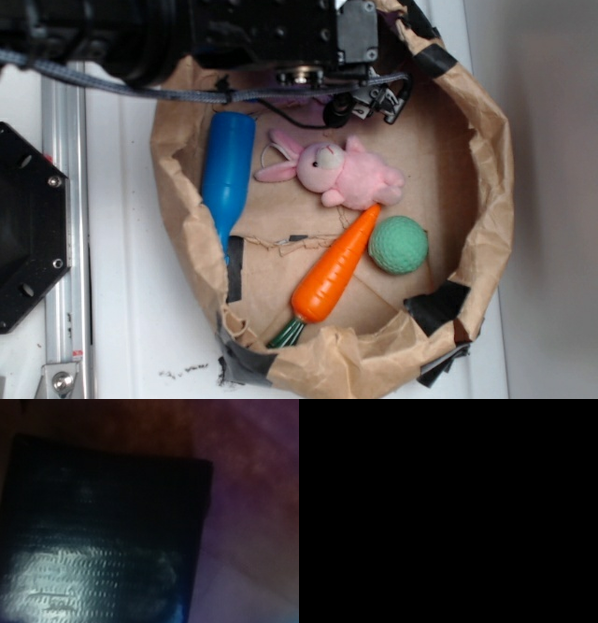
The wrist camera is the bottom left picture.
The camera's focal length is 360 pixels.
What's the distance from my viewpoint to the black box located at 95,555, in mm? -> 73
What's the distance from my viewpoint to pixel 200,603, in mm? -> 89
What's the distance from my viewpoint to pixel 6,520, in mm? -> 74
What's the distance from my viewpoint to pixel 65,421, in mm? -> 96
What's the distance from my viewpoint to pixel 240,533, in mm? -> 93
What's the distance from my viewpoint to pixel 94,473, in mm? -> 76
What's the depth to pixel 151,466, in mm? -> 78
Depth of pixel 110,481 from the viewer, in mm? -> 76
